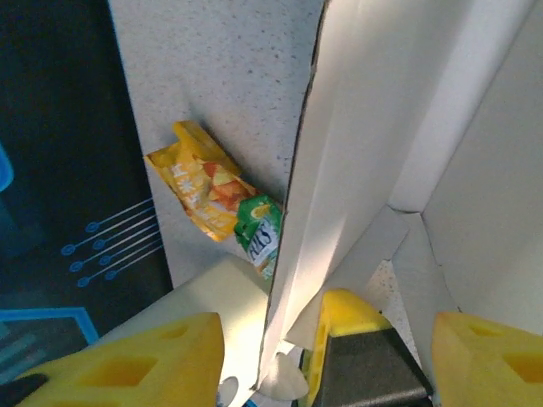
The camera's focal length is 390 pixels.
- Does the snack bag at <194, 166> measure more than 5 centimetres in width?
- Yes.
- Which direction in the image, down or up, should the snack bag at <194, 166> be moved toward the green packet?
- Down.
